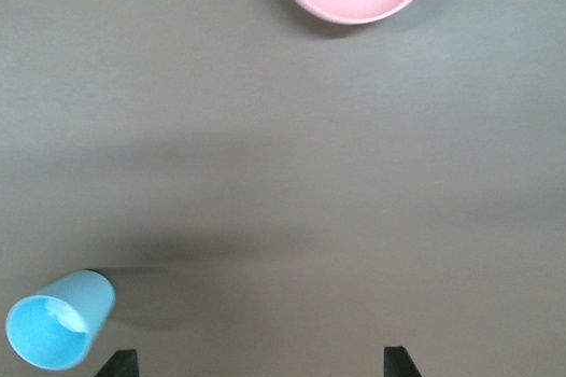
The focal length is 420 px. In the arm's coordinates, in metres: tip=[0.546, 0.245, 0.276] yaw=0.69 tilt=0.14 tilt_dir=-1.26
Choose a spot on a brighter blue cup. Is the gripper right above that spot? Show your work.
Brighter blue cup: pixel (55, 323)
Spot straight below the gripper: (291, 194)
Offset right in the image ≈ -0.237 m
Offset up in the image ≈ -0.122 m
Image right, in the arm's axes = (cos(yaw), sin(yaw)) = (cos(0.69), sin(0.69)) = (0.771, 0.637)
Image up, in the arm's axes = (-sin(yaw), cos(yaw)) = (-0.637, 0.771)
Move = offset right · image right + offset up · image up = -0.237 · (0.771, 0.637) + (-0.122) · (-0.637, 0.771) = (-0.105, -0.245) m
Goal = tip + move = (0.546, 0.245) + (-0.105, -0.245) = (0.441, 0.000) m
Distance to move = √((-0.105)² + (-0.245)²) = 0.267 m
Lined up (within 0.02 m)? 0.267 ≥ 0.02, so no
